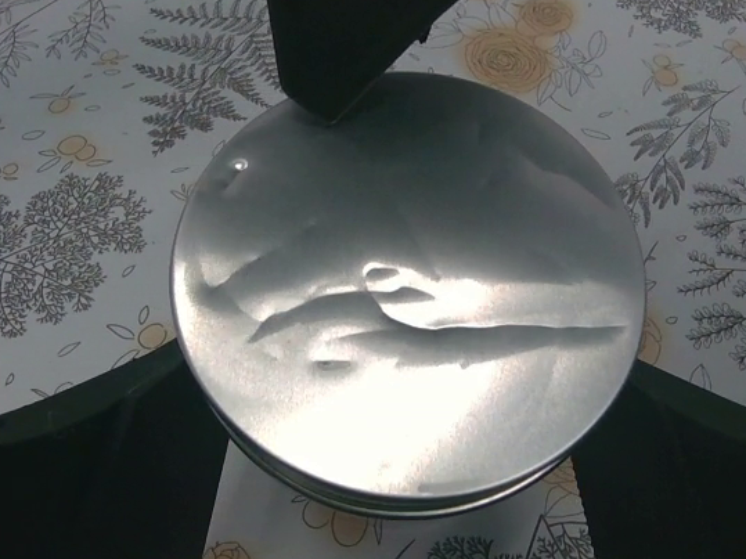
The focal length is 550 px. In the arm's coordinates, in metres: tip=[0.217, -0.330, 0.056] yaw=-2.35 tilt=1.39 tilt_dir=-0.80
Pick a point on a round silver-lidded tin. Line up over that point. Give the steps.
Round silver-lidded tin: at (411, 296)
Going straight down, the gripper lands at: (395, 326)
Gap right in the picture: about -0.002 m
Gap up in the picture: about -0.018 m, ignoring height (the point only appears above the landing spot because of the viewpoint)
Picture right, in the arm's axes = (cos(yaw), sin(yaw)) = (cos(-2.35), sin(-2.35)) = (-0.703, -0.711)
Picture up, in the arm's axes = (-sin(yaw), cos(yaw)) = (0.711, -0.703)
Move = gap right * picture right + gap up * picture up = -0.002 * (-0.703, -0.711) + (-0.018) * (0.711, -0.703) = (-0.011, 0.014) m
Goal = tip + move = (0.217, -0.330) + (-0.011, 0.014) = (0.206, -0.316) m
Distance to move = sqrt((-0.011)^2 + 0.014^2) = 0.018 m
Already lined up (within 0.02 m)? 0.018 < 0.02, so yes
